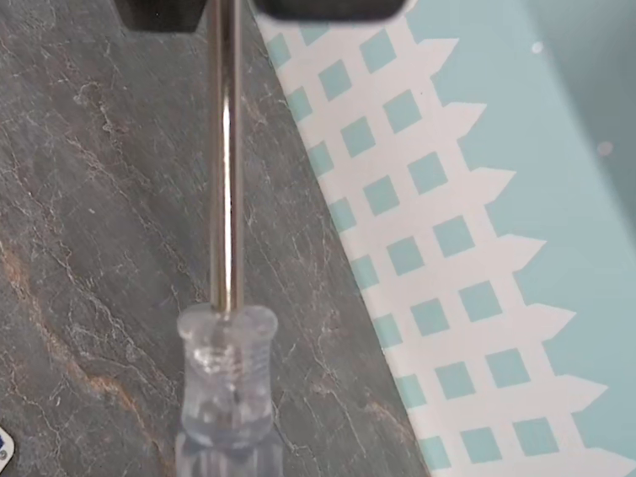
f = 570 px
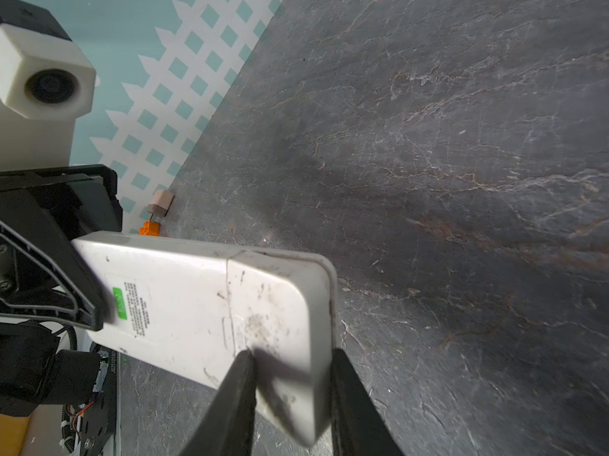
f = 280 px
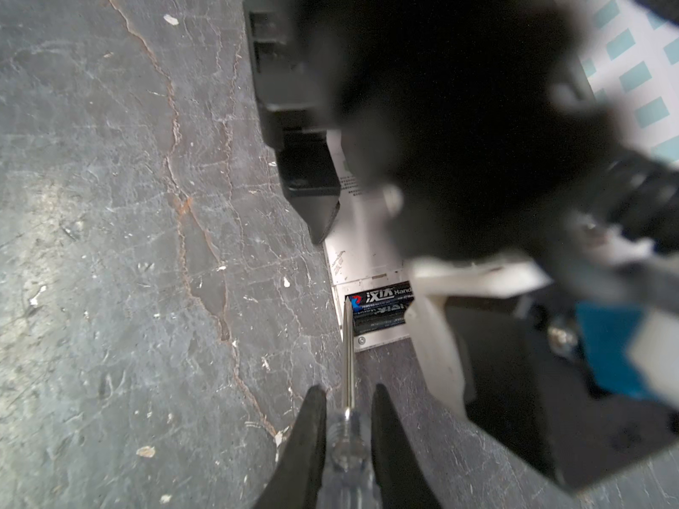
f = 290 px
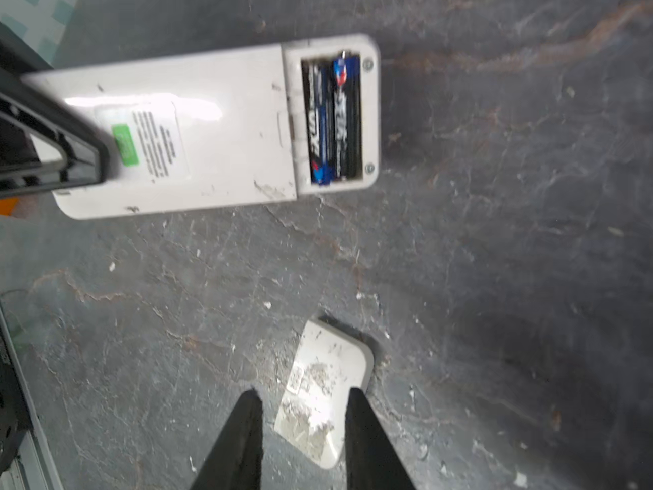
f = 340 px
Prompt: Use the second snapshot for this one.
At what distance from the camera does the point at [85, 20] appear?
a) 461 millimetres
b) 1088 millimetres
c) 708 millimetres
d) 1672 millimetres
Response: a

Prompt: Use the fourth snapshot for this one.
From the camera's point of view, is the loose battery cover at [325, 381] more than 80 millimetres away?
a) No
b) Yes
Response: b

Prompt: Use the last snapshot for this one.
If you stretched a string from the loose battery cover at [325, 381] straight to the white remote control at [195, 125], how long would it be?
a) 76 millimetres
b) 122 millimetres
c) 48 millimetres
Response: b

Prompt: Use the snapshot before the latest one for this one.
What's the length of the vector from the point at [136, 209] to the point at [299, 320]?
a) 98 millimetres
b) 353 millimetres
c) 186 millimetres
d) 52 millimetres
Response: a

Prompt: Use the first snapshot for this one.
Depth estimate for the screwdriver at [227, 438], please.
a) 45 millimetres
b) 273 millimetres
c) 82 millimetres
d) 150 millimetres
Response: c

